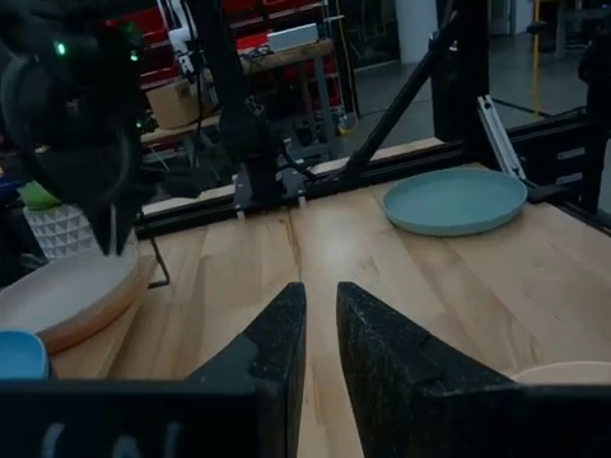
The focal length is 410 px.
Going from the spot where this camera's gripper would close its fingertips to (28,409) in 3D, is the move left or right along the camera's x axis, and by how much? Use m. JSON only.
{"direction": "left", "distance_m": 0.029}

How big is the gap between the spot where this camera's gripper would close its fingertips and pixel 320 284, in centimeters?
37.8

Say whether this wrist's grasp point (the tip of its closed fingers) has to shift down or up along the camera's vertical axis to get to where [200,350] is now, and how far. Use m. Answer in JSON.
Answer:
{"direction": "down", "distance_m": 0.104}

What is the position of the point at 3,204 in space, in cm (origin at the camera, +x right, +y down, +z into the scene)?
(-188.4, -15.4, 247.4)

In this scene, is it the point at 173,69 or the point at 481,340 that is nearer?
the point at 481,340

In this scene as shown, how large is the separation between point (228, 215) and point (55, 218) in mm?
267

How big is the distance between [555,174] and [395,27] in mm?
4746

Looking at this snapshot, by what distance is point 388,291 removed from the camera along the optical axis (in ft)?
1.467

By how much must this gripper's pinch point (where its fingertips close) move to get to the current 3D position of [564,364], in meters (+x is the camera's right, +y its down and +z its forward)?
(0.187, 0.081, 0.201)

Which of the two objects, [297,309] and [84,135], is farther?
[84,135]

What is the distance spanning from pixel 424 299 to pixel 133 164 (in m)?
0.310

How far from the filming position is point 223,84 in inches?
24.14

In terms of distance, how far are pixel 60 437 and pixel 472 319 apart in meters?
0.398

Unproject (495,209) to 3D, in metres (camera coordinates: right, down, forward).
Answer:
(0.251, -0.026, 0.554)

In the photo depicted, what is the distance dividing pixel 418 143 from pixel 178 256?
520 mm

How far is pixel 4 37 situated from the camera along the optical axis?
0.276 metres

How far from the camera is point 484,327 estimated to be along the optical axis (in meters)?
0.373

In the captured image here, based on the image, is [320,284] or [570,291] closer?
[570,291]

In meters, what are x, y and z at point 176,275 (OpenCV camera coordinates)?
(-0.182, 0.065, 0.571)

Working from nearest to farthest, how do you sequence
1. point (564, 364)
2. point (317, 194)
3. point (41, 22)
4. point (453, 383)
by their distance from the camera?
point (453, 383) → point (41, 22) → point (564, 364) → point (317, 194)

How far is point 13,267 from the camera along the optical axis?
8.337 feet

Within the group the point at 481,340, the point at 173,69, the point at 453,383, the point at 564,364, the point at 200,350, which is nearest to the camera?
the point at 453,383

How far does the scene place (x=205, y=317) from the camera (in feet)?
1.537

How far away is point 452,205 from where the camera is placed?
0.589 metres

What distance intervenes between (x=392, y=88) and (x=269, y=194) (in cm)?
399.7

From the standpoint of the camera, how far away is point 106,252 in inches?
16.48

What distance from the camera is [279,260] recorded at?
55.3 cm
